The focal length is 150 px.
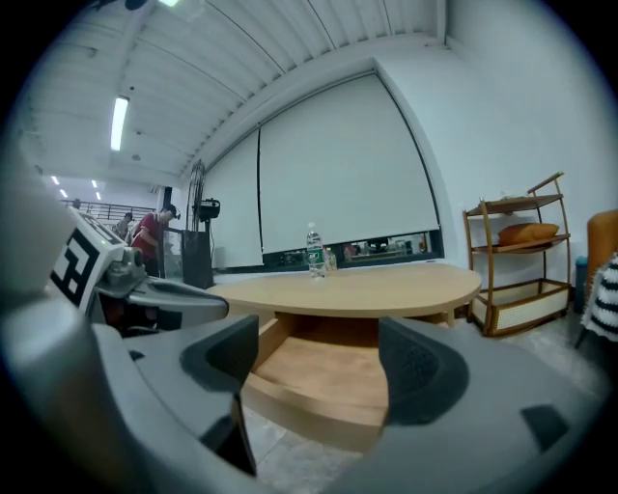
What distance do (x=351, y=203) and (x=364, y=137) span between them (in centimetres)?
67.4

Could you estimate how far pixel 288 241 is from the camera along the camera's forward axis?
59.95 inches

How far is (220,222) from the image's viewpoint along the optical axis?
85.15 inches

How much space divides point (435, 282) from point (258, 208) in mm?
1836

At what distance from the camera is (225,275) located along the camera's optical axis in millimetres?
2061

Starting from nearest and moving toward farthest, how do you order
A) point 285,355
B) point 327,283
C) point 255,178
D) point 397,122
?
point 285,355 < point 327,283 < point 397,122 < point 255,178

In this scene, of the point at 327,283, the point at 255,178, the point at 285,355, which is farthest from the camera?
the point at 255,178

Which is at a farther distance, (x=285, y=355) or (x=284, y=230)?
(x=284, y=230)

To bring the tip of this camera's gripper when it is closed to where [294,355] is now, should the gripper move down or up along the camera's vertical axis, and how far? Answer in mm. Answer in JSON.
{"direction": "down", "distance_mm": 185}

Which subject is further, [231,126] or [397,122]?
[231,126]

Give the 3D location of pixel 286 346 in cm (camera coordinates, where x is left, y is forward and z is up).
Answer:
(6.6, 30.7, -24.2)

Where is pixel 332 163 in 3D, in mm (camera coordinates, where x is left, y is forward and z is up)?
(-184, 1304, 800)

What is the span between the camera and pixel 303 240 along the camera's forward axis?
1.441 m

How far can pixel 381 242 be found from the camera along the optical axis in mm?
1327

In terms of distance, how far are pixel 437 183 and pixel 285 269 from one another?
1.707 meters

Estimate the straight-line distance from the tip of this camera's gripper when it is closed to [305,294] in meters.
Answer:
0.273

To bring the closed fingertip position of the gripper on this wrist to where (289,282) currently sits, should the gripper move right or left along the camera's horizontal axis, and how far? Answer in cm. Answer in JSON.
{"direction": "left", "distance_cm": 9.8}

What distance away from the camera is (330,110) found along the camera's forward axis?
4.286ft

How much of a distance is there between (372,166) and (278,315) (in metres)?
1.329

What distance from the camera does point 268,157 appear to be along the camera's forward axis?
5.512ft

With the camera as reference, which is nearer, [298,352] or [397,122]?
[298,352]

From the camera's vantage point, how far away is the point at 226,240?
6.794 ft

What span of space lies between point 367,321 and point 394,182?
114.4 cm

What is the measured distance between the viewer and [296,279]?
0.672 metres

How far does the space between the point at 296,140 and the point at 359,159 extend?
2.693 feet

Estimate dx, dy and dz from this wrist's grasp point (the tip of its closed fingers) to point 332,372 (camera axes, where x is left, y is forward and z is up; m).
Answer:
(-0.041, 0.105, -0.174)

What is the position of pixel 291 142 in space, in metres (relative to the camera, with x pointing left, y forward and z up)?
(0.270, 1.530, 1.244)
